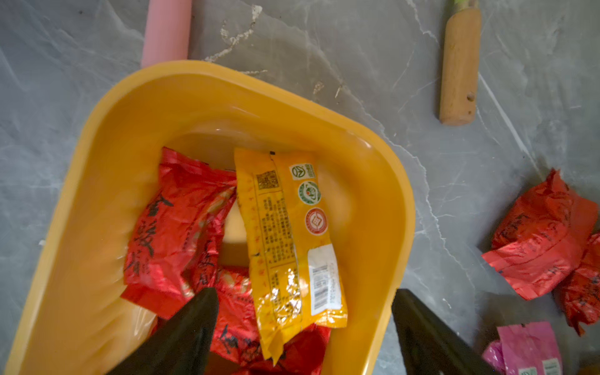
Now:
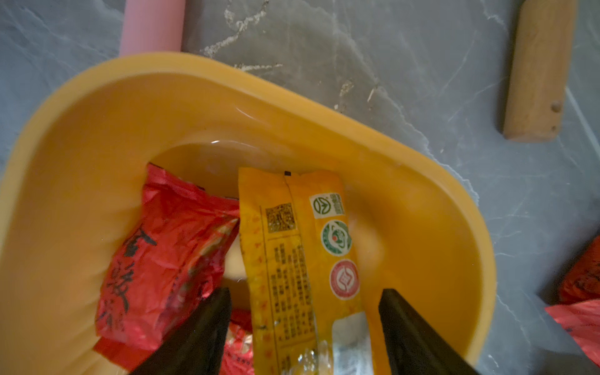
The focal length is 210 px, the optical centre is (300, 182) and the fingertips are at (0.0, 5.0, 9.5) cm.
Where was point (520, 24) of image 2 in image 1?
[445, 38]
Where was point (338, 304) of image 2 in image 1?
[312, 238]
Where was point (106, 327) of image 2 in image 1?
[133, 274]
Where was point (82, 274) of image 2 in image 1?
[114, 232]
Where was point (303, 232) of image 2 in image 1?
[284, 189]
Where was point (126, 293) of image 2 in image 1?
[150, 243]
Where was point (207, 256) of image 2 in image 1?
[213, 213]
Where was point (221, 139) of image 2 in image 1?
[220, 128]
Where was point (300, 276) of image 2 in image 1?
[283, 219]
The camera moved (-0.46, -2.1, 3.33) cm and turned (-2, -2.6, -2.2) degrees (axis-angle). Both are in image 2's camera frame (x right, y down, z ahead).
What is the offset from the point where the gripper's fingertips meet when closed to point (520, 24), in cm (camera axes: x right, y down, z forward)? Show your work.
In image 1: (445, 38)
Lens distortion: small
Corrected for the turn = (445, 38) rotated by (2, 2.6, 2.2) degrees = (469, 28)
Parallax in x = 469 − 520 = -51 px
Pixels from centre = 469 − 300 = 169 px
Depth = (focal length × move right − pixels from centre × move ahead) ÷ parallax = (210 × (-0.46) − 169 × 3.33) ÷ (-51) = (-96.6 − 562.77) ÷ (-51) = -659.37 ÷ (-51) = 12.9 cm
Right of the camera ≈ 13.6 cm
Down from the camera ≈ -9.1 cm
Offset = (right, down, depth) − fingertips = (13.6, -9.1, 12.9) − (0.0, 5.0, 9.5) = (13.6, -14.1, 3.4) cm
Would closing now pinch that exact spot? no
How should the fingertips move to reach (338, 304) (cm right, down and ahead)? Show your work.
In image 1: (312, 238)
Lens distortion: small
Corrected for the turn = (312, 238) rotated by (2, 2.6, 2.2) degrees = (319, 231)
Parallax in y = 231 − 304 = -73 px
Pixels from centre = 231 − 182 = 49 px
Depth = (focal length × move down − pixels from centre × move ahead) ÷ parallax = (210 × (-2.1) − 49 × 3.33) ÷ (-73) = (-441 − 163.17) ÷ (-73) = -604.17 ÷ (-73) = 8.3 cm
Right of the camera ≈ 1.5 cm
Down from the camera ≈ 4.5 cm
Offset = (right, down, depth) − fingertips = (1.5, 4.5, 8.3) − (0.0, 5.0, 9.5) = (1.5, -0.5, -1.2) cm
Would closing now pinch that exact spot? maybe
